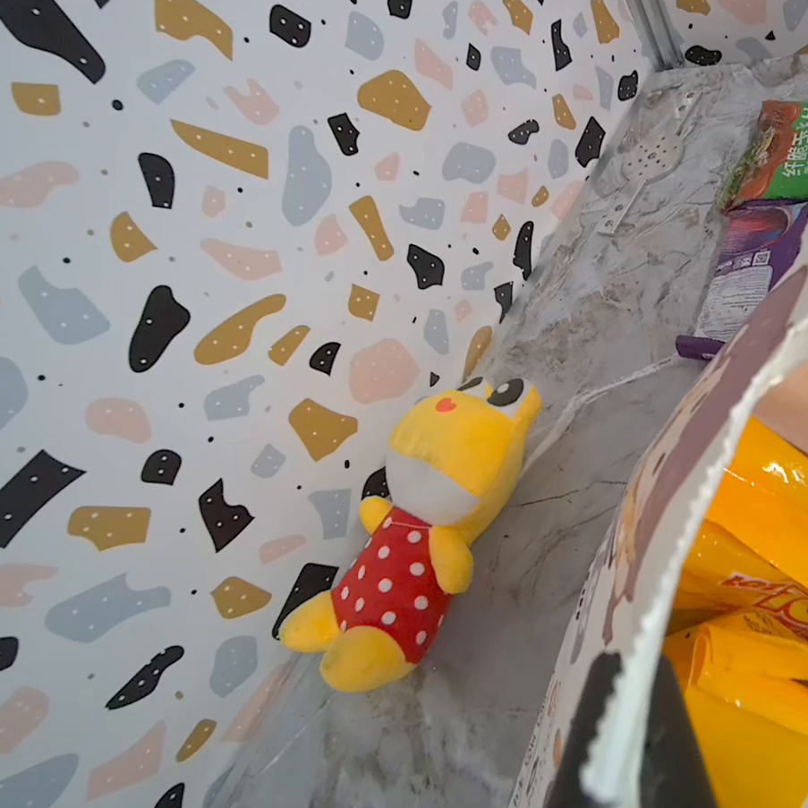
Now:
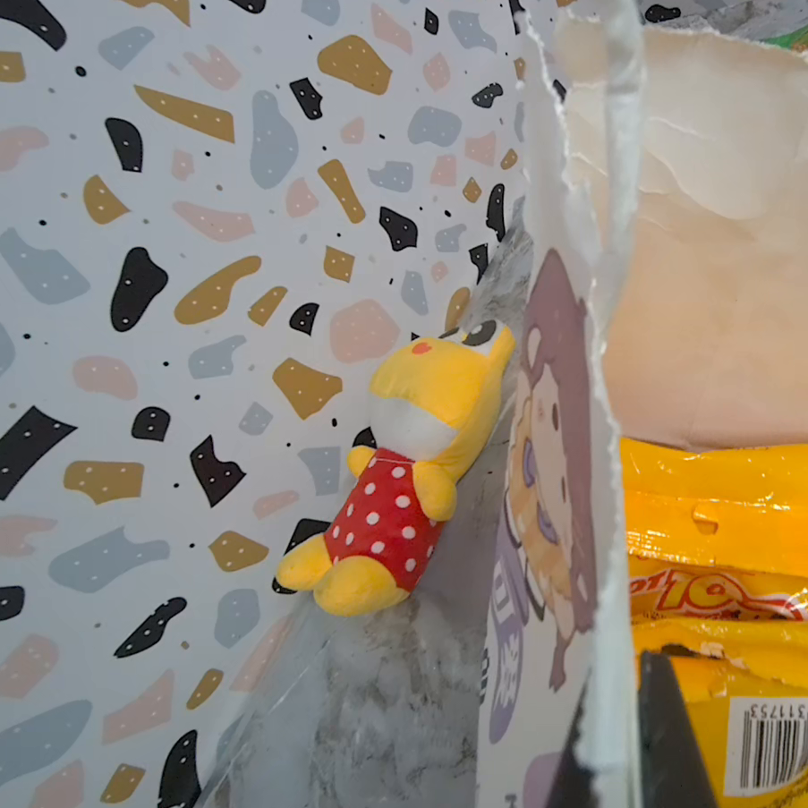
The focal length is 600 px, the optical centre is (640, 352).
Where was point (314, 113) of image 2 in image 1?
[350, 148]
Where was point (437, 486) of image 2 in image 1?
[453, 554]
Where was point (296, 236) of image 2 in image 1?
[323, 274]
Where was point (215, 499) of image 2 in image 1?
[220, 544]
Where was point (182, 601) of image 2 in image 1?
[180, 650]
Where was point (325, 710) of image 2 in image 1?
[320, 779]
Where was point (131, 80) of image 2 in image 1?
[167, 115]
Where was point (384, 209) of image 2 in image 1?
[412, 247]
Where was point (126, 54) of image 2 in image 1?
[165, 87]
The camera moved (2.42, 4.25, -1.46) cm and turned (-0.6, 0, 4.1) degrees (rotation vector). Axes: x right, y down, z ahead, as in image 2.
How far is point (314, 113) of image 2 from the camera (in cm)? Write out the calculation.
Match in image 1: (350, 148)
Lens distortion: small, but non-square pixels can throw off triangulation
Depth ≈ 47.4 cm
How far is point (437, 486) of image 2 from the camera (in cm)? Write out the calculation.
Match in image 1: (453, 554)
Lens distortion: small, but non-square pixels can throw off triangulation
Depth ≈ 39.8 cm
